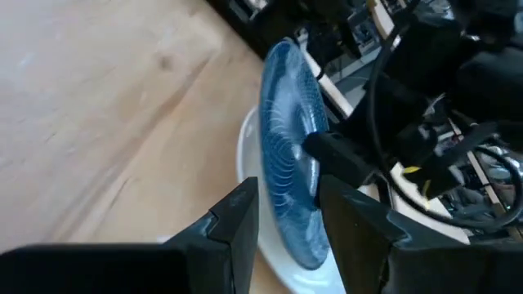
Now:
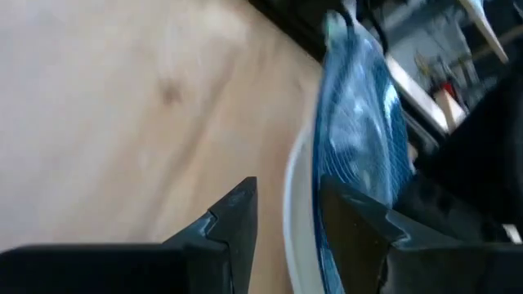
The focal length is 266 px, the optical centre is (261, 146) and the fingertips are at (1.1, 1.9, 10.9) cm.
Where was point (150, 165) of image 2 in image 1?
[146, 102]
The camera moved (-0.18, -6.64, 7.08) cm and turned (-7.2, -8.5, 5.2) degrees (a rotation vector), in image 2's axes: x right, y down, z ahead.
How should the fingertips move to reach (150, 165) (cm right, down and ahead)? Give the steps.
Same point in image 1: (146, 102)
Lens distortion: small
Corrected for the turn = (146, 102) rotated by (7.2, 8.5, -5.2) degrees = (183, 79)
Shift in y = 79 − 165 = -86 px
Pixels from centre = 79 − 146 = -67 px
Depth = (focal length × move down − pixels from centre × move ahead) ÷ shift = (266 × (-6.64) − (-67) × 7.08) ÷ (-86) = (-1766.24 − (-474.36)) ÷ (-86) = -1291.88 ÷ (-86) = 15.0 cm
Right of the camera = (x − centre x) × depth ÷ focal length = (150 − 261) × 15.0 ÷ 266 = -6.3 cm
Down from the camera = (y − centre y) × depth ÷ focal length = (165 − 146) × 15.0 ÷ 266 = 1.1 cm
Offset = (right, down, depth) − fingertips = (-6.3, 1.1, 15.0) − (1.1, 1.9, 10.9) = (-7.4, -0.8, 4.1) cm
Would the fingertips close on that exact spot? no
